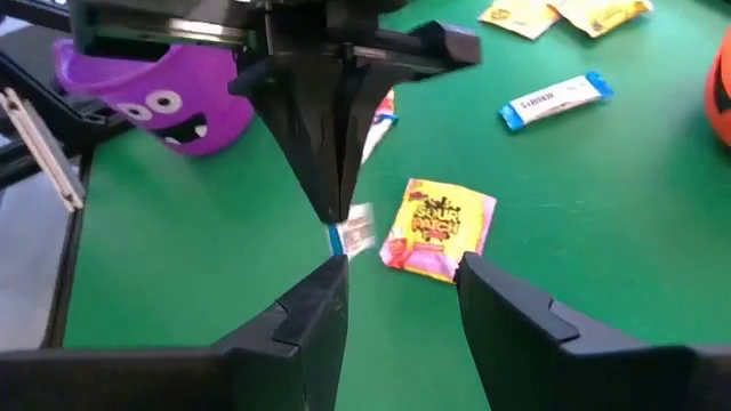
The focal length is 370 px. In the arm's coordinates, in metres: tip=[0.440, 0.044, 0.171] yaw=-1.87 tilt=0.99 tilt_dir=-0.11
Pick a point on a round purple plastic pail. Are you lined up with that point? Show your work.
Round purple plastic pail: at (171, 97)
Where the gripper would land if lowered straight down: (458, 374)
Gap right in the picture: about -0.221 m
Gap up in the picture: about 0.227 m
Picture right, in the arm's axes = (cos(yaw), sin(yaw)) = (cos(-1.87), sin(-1.87)) = (-0.295, -0.956)
Picture up, in the arm's axes = (-sin(yaw), cos(yaw)) = (0.956, -0.295)
Move = gap right * picture right + gap up * picture up = -0.221 * (-0.295, -0.956) + 0.227 * (0.956, -0.295) = (0.282, 0.144) m
Goal = tip + move = (0.440, 0.044) + (0.282, 0.144) = (0.722, 0.188) m
Distance to move = sqrt(0.282^2 + 0.144^2) = 0.317 m
Lined up (within 0.02 m)? 0.317 >= 0.02, so no
